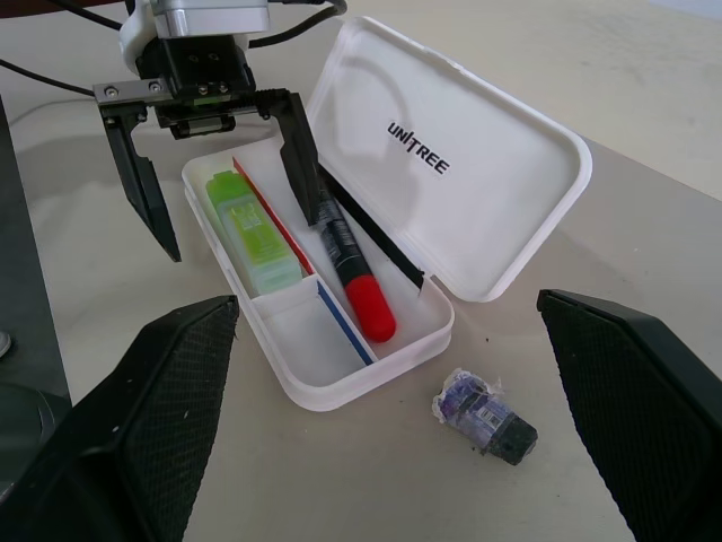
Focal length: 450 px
Seen from the camera, the red marker lies at a depth of 8.8 in.
The span of the red marker from edge to edge is 0.6 in.
